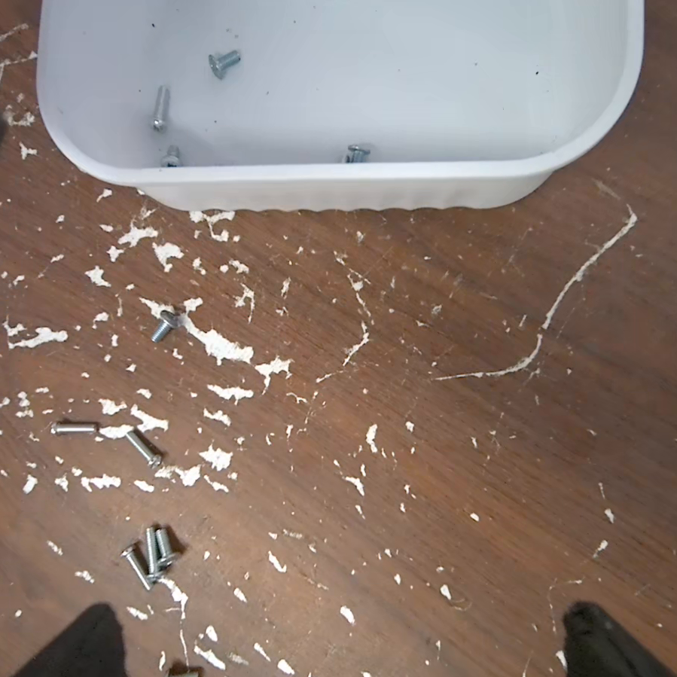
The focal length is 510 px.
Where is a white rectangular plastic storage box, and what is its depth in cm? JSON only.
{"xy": [437, 36], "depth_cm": 26.3}
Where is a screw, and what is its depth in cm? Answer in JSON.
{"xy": [131, 551], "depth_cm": 25.2}
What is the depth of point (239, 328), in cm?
26.3
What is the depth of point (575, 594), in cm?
22.9
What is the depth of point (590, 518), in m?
0.232
